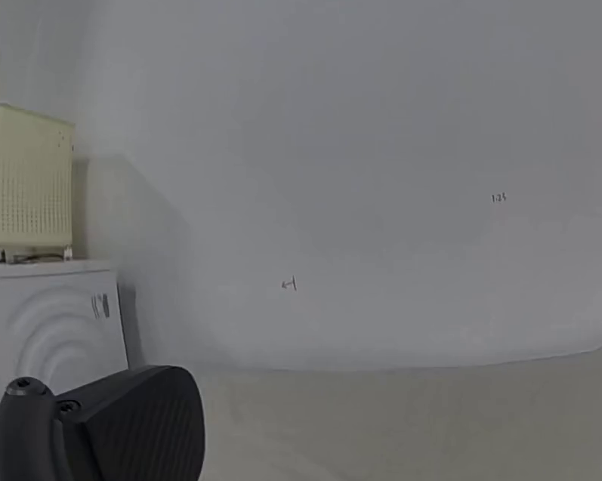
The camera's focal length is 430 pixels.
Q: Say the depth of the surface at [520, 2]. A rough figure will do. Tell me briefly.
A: The camera is 106 centimetres from the surface at [520, 2].
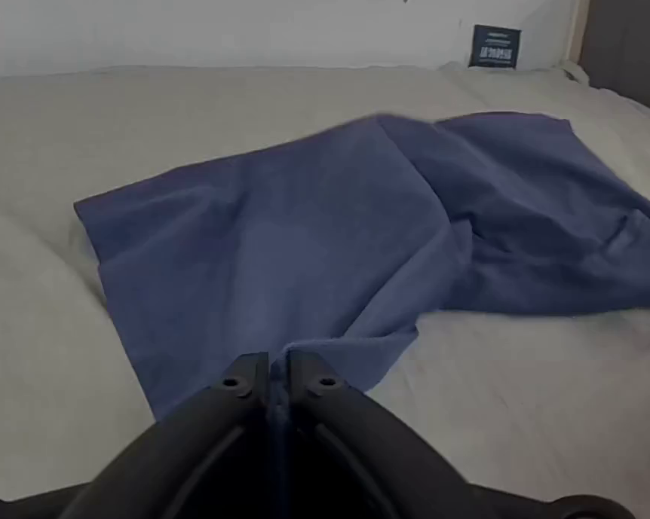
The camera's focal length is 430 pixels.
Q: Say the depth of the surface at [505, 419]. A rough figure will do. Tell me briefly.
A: The camera is 24 centimetres from the surface at [505, 419].
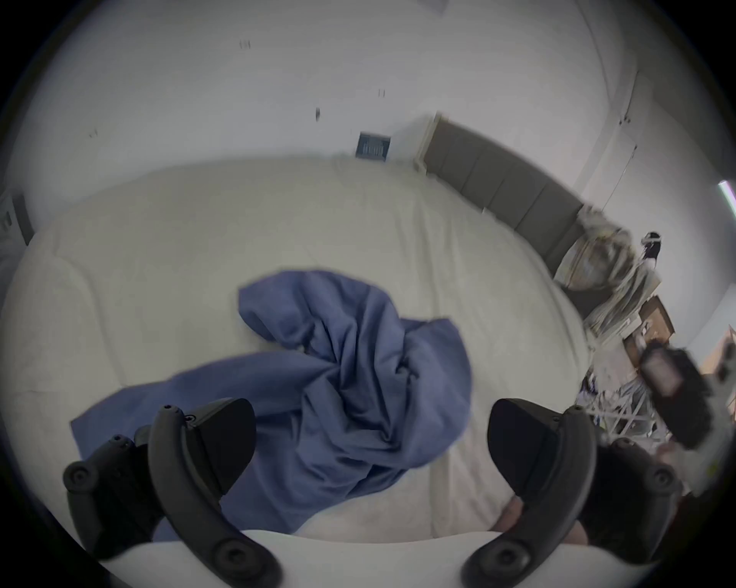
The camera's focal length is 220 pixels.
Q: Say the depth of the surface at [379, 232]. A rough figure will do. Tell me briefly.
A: The camera is 46 centimetres from the surface at [379, 232].
